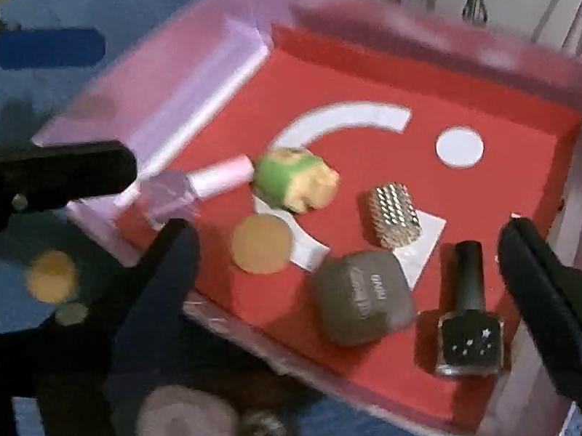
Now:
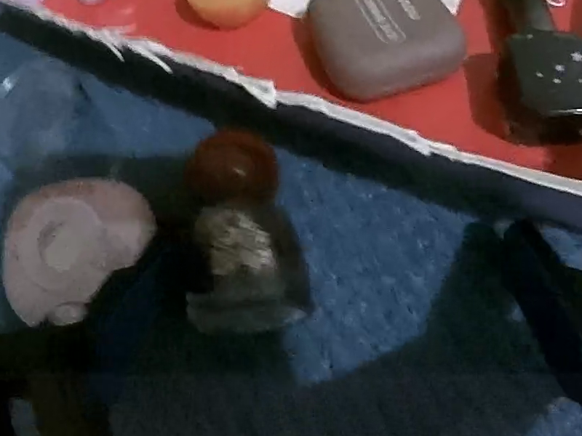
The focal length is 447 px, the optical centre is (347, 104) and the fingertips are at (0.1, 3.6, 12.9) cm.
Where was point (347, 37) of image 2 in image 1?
[337, 308]
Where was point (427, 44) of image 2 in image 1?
[388, 316]
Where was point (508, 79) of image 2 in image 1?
[438, 342]
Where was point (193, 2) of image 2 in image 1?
[237, 262]
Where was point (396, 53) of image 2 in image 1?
[367, 322]
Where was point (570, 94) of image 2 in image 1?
[472, 362]
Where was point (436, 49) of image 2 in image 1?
[394, 319]
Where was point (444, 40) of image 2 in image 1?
[399, 313]
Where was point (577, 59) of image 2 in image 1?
[485, 335]
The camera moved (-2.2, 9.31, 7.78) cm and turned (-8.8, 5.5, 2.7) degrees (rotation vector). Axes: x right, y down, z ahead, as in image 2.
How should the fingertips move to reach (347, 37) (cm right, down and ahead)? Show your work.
In image 1: (337, 308)
Lens distortion: too large to triangulate
Depth by eye ≈ 14.4 cm
Right of the camera = (x − centre x) × depth ÷ focal length = (347 − 347) × 14.4 ÷ 447 = 0.0 cm
Down from the camera = (y − centre y) × depth ÷ focal length = (37 − 104) × 14.4 ÷ 447 = -2.2 cm
From the fingertips = (right, down, depth) − fingertips = (0.0, -2.2, 14.4) − (0.1, 3.6, 12.9) = (-0.1, -5.8, 1.5) cm
Would closing now pinch that exact spot? no
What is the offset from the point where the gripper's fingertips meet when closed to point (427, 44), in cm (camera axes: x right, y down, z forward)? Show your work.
In image 1: (388, 316)
Lens distortion: too large to triangulate
Depth by eye ≈ 14.1 cm
Right of the camera = (x − centre x) × depth ÷ focal length = (427 − 347) × 14.1 ÷ 447 = 2.5 cm
Down from the camera = (y − centre y) × depth ÷ focal length = (44 − 104) × 14.1 ÷ 447 = -1.9 cm
From the fingertips = (right, down, depth) − fingertips = (2.5, -1.9, 14.1) − (0.1, 3.6, 12.9) = (2.4, -5.5, 1.2) cm
Would closing now pinch that exact spot? no
